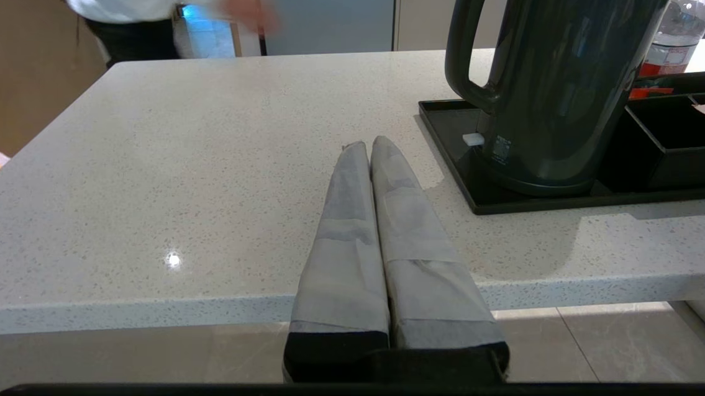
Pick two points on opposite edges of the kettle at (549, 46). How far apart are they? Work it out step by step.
True size ≈ 18.2 cm
Opposite edges: (455, 6), (631, 82)
Size in pixels = √((631 − 455)² + (82 − 6)²) = 192 px
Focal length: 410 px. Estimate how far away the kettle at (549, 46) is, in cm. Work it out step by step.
Distance from the camera = focal length × true size ÷ size in pixels = 410 × 18.2 ÷ 192 = 38.9 cm
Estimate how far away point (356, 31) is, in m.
2.069
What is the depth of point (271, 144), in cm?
55.0
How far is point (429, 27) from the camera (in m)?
2.116
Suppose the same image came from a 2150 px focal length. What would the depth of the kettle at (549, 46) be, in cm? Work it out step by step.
Distance from the camera = focal length × true size ÷ size in pixels = 2150 × 18.2 ÷ 192 = 203.8 cm
